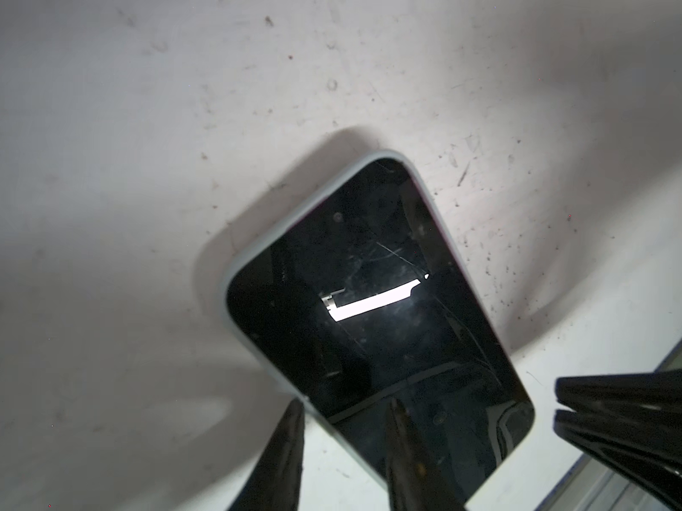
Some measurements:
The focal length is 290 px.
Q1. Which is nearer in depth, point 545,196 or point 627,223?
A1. point 545,196

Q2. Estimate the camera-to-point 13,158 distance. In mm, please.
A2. 64

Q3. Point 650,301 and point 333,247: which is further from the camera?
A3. point 650,301

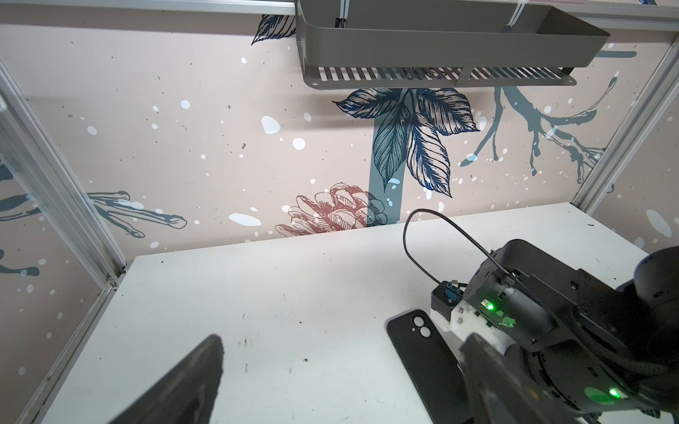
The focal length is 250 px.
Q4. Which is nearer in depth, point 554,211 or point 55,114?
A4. point 55,114

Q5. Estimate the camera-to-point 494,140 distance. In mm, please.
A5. 565

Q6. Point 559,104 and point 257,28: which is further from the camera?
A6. point 559,104

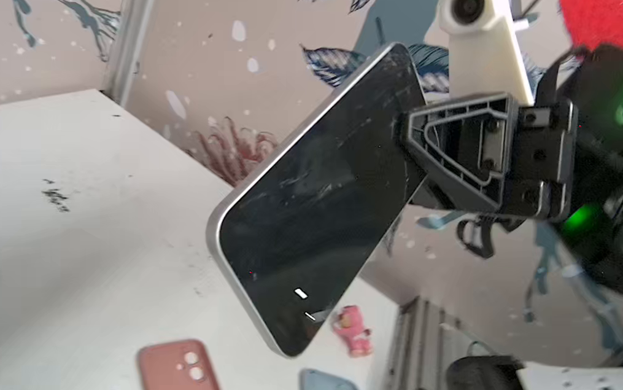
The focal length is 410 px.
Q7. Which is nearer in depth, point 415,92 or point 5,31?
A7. point 415,92

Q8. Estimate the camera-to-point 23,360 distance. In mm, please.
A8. 353

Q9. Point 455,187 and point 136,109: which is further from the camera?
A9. point 136,109

